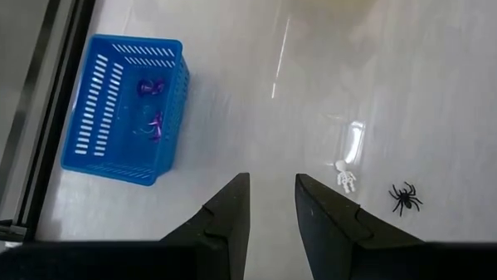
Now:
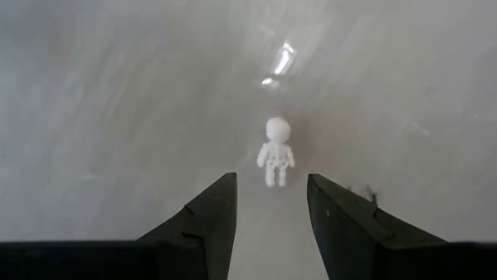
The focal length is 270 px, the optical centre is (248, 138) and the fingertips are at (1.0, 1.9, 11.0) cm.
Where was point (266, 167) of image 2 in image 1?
[343, 184]
